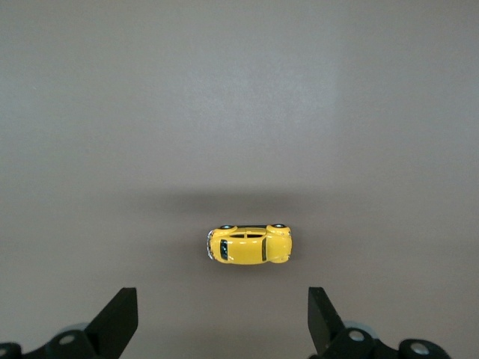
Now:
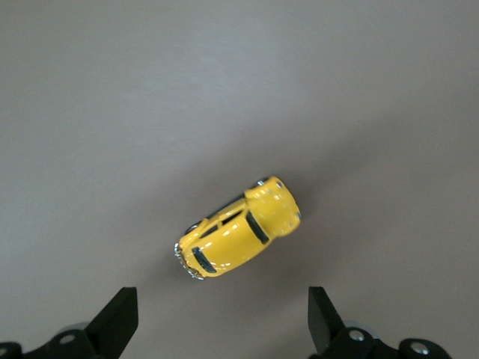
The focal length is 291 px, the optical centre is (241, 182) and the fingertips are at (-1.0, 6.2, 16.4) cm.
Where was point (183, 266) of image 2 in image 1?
[207, 246]
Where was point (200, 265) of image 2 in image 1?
[219, 251]
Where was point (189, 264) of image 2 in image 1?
[212, 246]
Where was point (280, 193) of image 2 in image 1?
[286, 238]
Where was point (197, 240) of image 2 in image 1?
[226, 236]
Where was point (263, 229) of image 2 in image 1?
[266, 252]
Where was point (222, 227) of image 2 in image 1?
[246, 237]
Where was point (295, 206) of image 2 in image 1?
[289, 250]
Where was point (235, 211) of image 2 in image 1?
[257, 233]
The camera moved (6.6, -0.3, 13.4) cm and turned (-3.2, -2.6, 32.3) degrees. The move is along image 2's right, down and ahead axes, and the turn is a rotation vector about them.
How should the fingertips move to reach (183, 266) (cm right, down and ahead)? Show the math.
Match in image 1: (207, 246)
Lens distortion: small
Corrected for the turn = (207, 246) rotated by (3.2, 2.6, -32.3) degrees = (254, 234)
Shift in x = 254 - 183 = 71 px
Pixels from centre = 254 - 241 = 13 px
Depth = (focal length * move right - pixels from centre * move ahead) / shift = (291 * 6.6 - 13 * 13.4) / 71 = (1920.6 - 174.2) / 71 = 1746.4 / 71 = 24.6 cm
Right of the camera = (x - centre x) * depth / focal length = (183 - 241) * 24.6 / 291 = -4.9 cm
Down from the camera = (y - centre y) * depth / focal length = (266 - 182) * 24.6 / 291 = 7.1 cm
From the fingertips = (right, down, depth) - fingertips = (-4.9, 7.1, 24.6) - (-1.0, 6.2, 16.4) = (-3.9, 0.9, 8.2) cm
Would the fingertips close on that exact spot? no
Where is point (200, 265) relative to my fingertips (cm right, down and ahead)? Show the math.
Match in image 1: (219, 251)
Lens distortion: small
Corrected for the turn = (219, 251) rotated by (3.2, 2.6, -32.3) degrees = (267, 232)
Shift in x = 267 - 200 = 67 px
Pixels from centre = 267 - 241 = 26 px
Depth = (focal length * move right - pixels from centre * move ahead) / shift = (291 * 6.6 - 26 * 13.4) / 67 = (1920.6 - 348.4) / 67 = 1572.2 / 67 = 23.5 cm
Right of the camera = (x - centre x) * depth / focal length = (200 - 241) * 23.5 / 291 = -3.3 cm
Down from the camera = (y - centre y) * depth / focal length = (265 - 182) * 23.5 / 291 = 6.7 cm
From the fingertips = (right, down, depth) - fingertips = (-3.3, 6.7, 23.5) - (-1.0, 6.2, 16.4) = (-2.3, 0.5, 7.1) cm
Would the fingertips close on that exact spot? no
